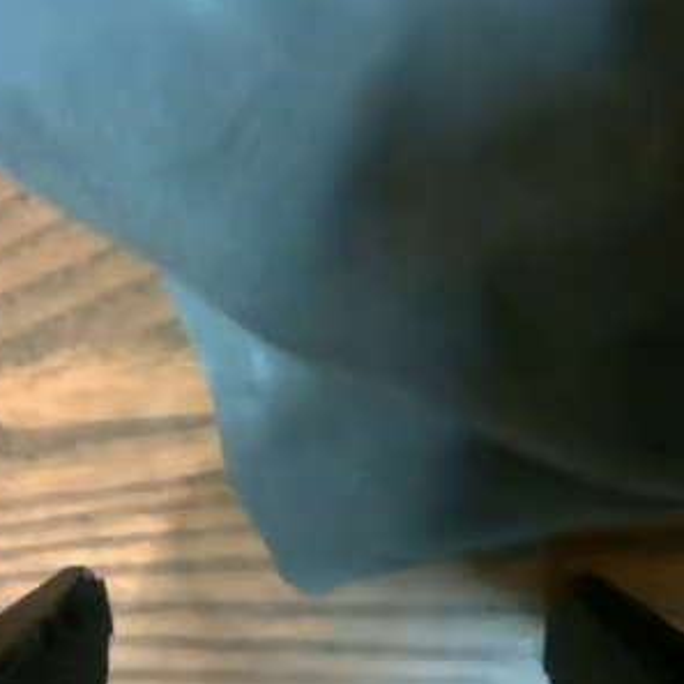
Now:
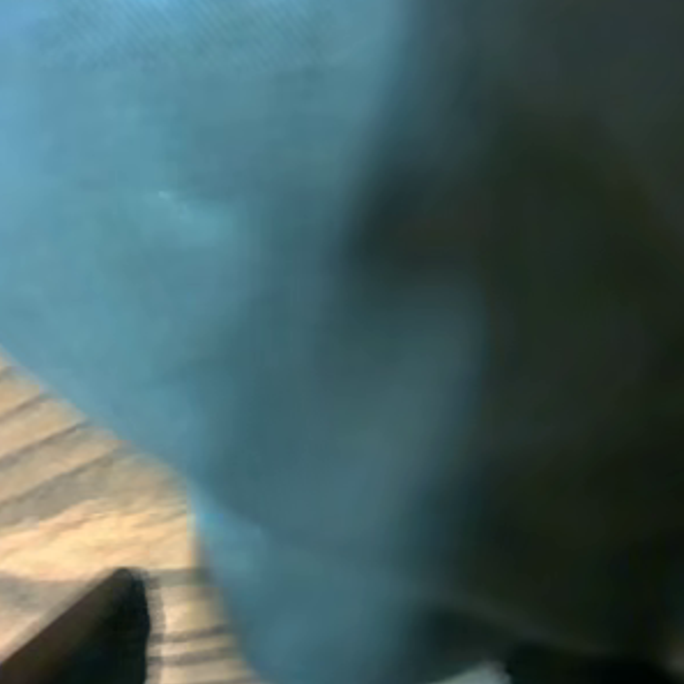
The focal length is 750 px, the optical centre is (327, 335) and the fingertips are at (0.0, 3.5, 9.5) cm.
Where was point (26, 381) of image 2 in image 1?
[9, 222]
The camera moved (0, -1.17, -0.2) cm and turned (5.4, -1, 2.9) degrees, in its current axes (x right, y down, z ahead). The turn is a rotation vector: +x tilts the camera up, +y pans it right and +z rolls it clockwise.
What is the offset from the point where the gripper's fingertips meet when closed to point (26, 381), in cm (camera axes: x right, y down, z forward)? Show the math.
In image 1: (9, 222)
Lens distortion: small
Corrected for the turn = (9, 222) rotated by (-5.4, 1, -2.9) degrees = (24, 310)
Shift in y = 310 − 381 = -71 px
Pixels from centre = 310 − 335 = -25 px
Depth = (focal length × move down − pixels from centre × move ahead) / shift = (750 × (-1.17) − (-25) × (-0.2)) / (-71) = (-877.5 − 5) / (-71) = -882.5 / (-71) = 12.4 cm
Right of the camera = (x − centre x) × depth / focal length = (26 − 327) × 12.4 / 750 = -5.0 cm
Down from the camera = (y − centre y) × depth / focal length = (381 − 335) × 12.4 / 750 = 0.8 cm
From the fingertips = (right, down, depth) − fingertips = (-5.0, 0.8, 12.4) − (0.0, 3.5, 9.5) = (-5.0, -2.7, 2.9) cm
Would the fingertips close on that exact spot? no
